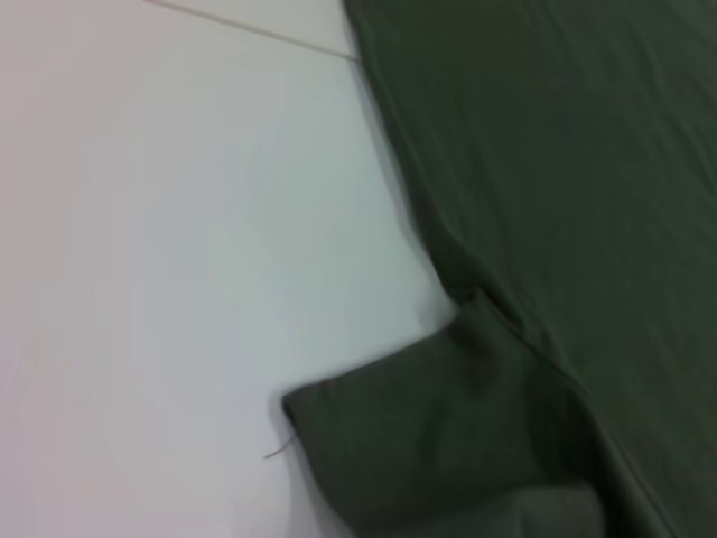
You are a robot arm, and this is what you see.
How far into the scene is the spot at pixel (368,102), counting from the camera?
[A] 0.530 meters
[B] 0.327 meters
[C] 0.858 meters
B
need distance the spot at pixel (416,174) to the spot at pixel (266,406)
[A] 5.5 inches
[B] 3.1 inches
A
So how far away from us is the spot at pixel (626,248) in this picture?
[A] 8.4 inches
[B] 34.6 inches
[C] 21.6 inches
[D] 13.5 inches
D
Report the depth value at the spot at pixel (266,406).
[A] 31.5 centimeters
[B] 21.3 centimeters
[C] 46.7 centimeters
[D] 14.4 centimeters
B
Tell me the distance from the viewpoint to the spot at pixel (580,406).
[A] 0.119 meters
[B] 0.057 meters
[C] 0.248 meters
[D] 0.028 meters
C
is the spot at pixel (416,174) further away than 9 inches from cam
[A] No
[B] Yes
B
